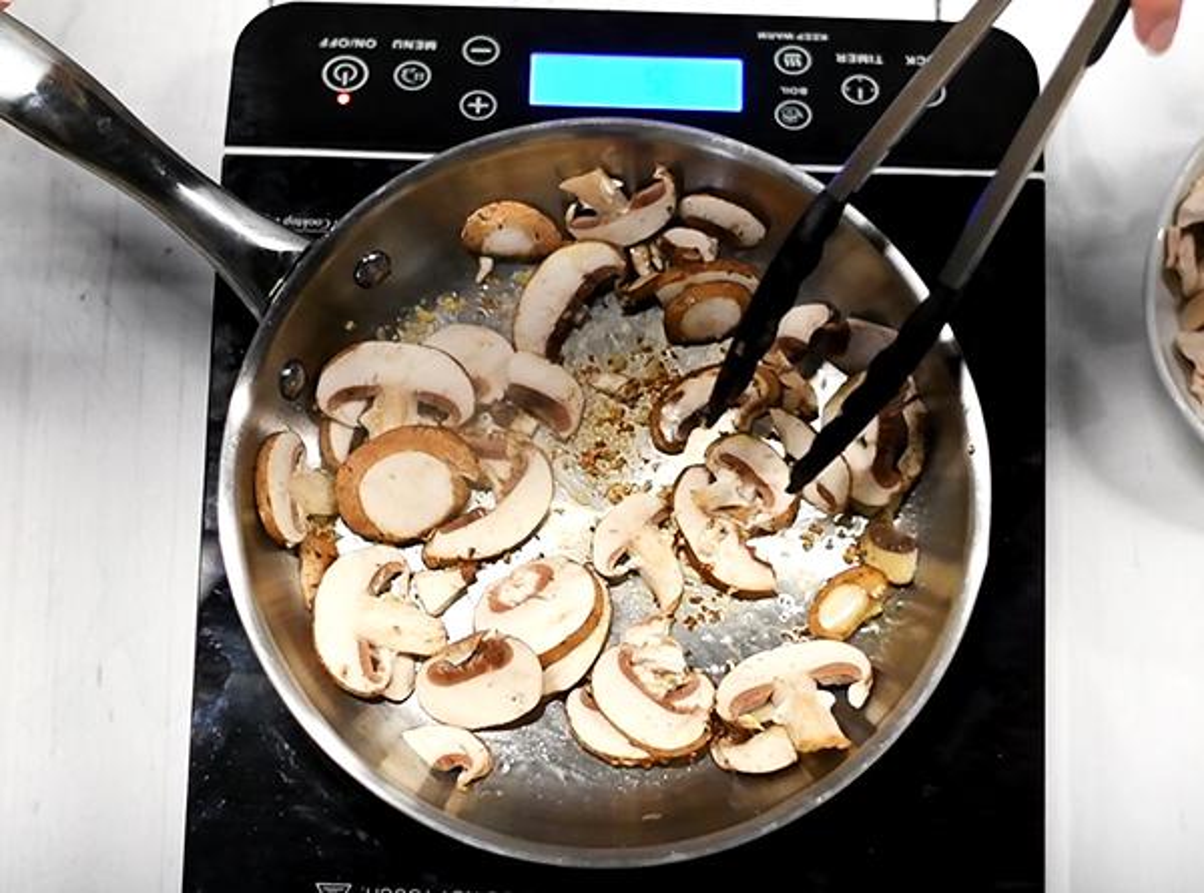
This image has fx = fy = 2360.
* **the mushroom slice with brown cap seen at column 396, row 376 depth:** 81.8cm.
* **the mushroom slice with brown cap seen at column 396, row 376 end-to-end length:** 5.2cm.
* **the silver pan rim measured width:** 23.9cm.
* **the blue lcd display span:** 7.3cm.
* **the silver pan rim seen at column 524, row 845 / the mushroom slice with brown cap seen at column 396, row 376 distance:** 17.7cm.
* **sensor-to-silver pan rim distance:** 73.4cm.
